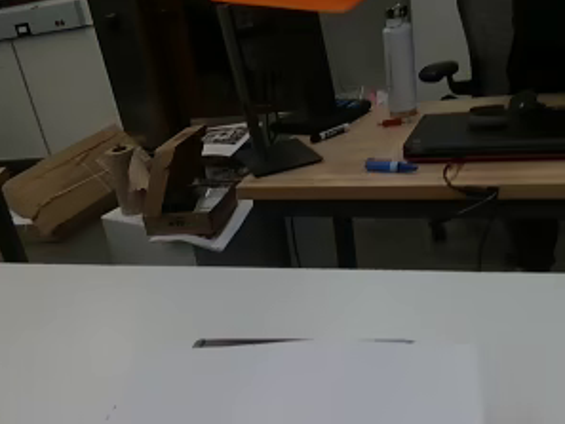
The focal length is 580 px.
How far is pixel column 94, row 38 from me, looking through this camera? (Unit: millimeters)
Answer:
3894 millimeters
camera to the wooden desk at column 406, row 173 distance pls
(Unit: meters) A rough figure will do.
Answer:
1.16 meters
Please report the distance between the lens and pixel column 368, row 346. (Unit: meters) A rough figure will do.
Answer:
0.35 meters
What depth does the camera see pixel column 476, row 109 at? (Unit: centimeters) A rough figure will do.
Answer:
132 centimeters
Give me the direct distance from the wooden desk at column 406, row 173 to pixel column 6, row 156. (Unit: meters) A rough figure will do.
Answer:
4.17 meters
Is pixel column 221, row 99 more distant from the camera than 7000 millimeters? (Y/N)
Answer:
N
